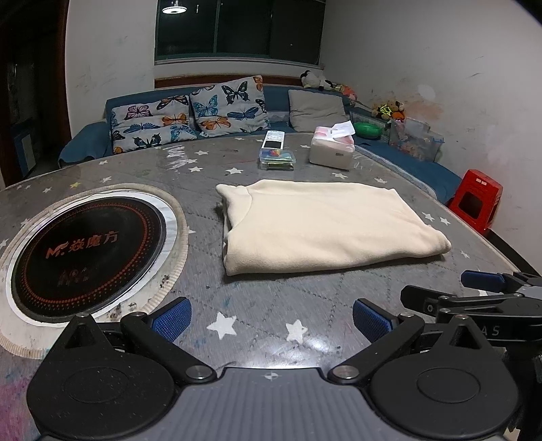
Is the cloth located at (321,224) nearer than 48cm to the camera or not?
Yes
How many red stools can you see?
There is one red stool.
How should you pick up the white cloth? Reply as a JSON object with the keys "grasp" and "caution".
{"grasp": "pinch a corner or a fold at the edge and lift slowly", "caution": "avoid dragging it into the other things on the table"}
what is distance of the round cooktop located at (88,251) to the camera
(Unit: cm) Reply in plain English.
Roughly 24.4cm from the viewpoint.
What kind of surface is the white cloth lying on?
A speckled grey tabletop.
Depth to the spot located at (271,322), please. (Unit: cm) Reply in plain English.
Depth: 19.7cm.
